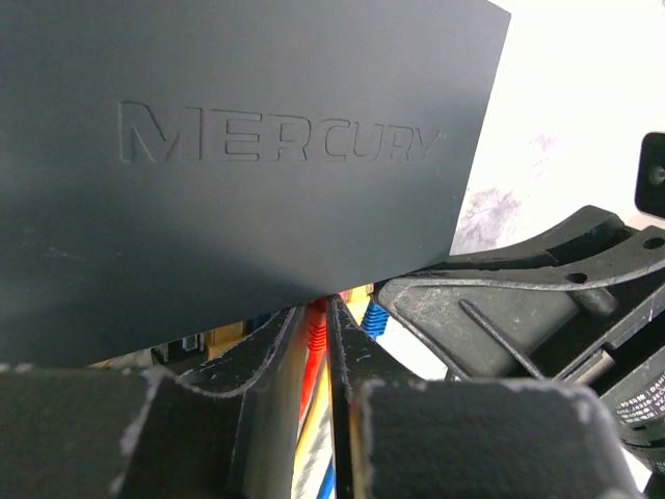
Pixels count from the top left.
The distance from the camera to the spot at pixel (x=338, y=301) is 13.2 centimetres.
How much farther the spot at pixel (x=485, y=335) is than the spot at pixel (x=238, y=194) from the camera: 7.5 centimetres.
In this image, the depth of the spot at pixel (x=258, y=276) is roughly 11.4 centimetres.
